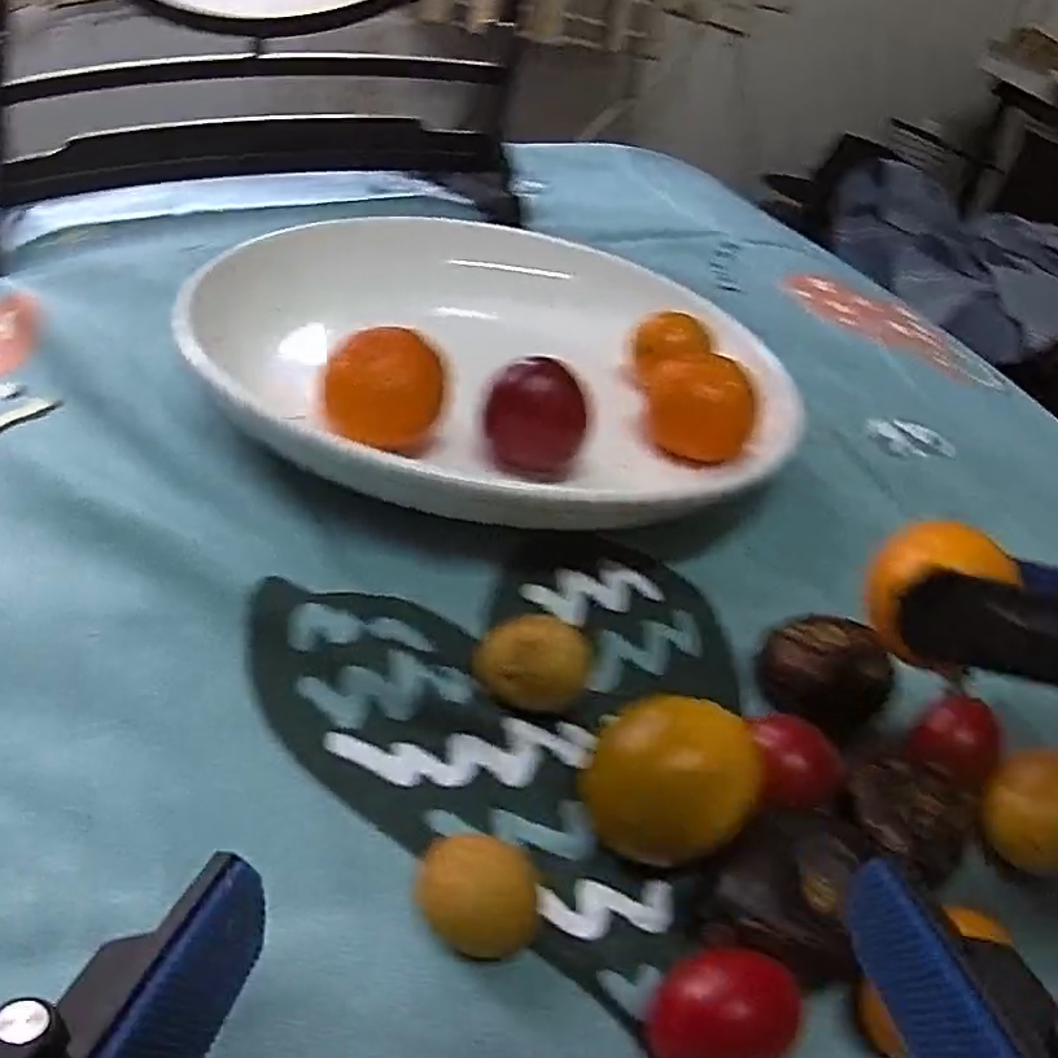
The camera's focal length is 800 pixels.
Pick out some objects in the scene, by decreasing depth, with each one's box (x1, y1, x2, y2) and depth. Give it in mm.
white oval plate: [172, 218, 804, 529], 309 mm
red tomato: [901, 691, 1002, 788], 211 mm
red tomato: [749, 714, 845, 809], 190 mm
yellow-orange round fruit: [578, 695, 762, 867], 168 mm
yellow-orange round fruit: [415, 834, 539, 961], 153 mm

